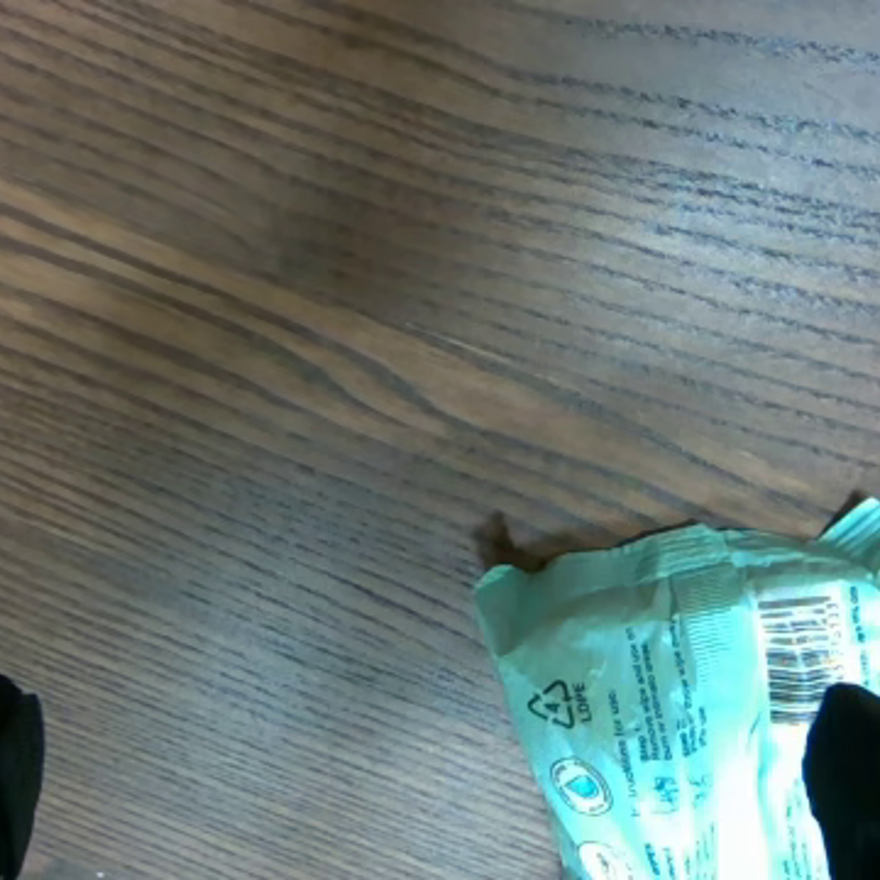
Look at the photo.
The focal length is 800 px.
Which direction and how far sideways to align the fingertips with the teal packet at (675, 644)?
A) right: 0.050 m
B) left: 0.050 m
A) right: 0.050 m
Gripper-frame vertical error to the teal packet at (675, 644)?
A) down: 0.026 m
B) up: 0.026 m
A) down: 0.026 m
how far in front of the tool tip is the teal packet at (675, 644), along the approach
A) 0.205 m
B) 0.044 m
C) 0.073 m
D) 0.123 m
B) 0.044 m
